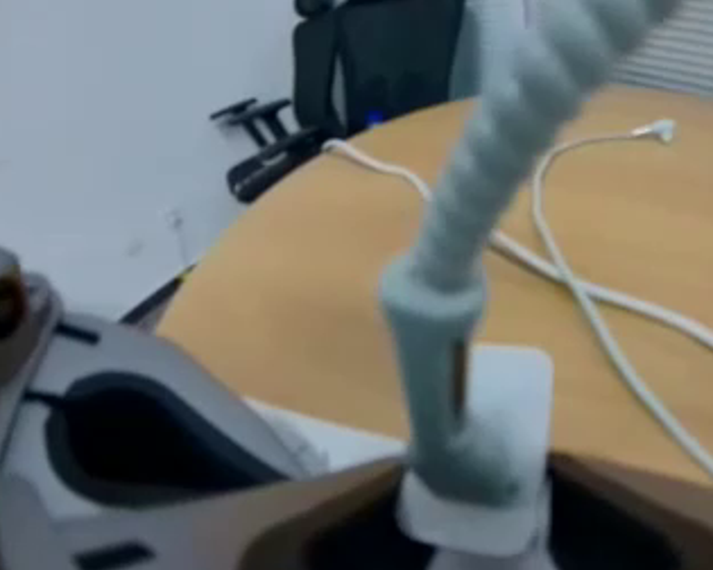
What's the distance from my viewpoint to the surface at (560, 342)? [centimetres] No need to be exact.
16
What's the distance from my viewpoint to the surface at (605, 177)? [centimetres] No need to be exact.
26
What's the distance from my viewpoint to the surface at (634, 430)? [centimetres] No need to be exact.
11
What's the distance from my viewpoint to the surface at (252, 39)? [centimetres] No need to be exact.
156
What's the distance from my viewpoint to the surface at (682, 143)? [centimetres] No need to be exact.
27
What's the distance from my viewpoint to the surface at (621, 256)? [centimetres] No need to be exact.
19
